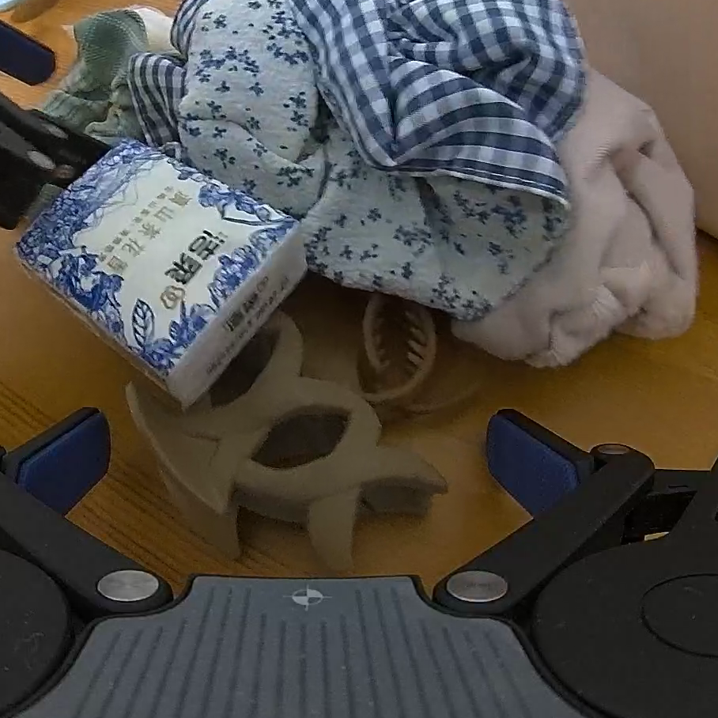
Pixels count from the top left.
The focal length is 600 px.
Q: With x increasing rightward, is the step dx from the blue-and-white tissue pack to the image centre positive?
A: yes
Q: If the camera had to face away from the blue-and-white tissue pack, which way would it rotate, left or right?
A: right
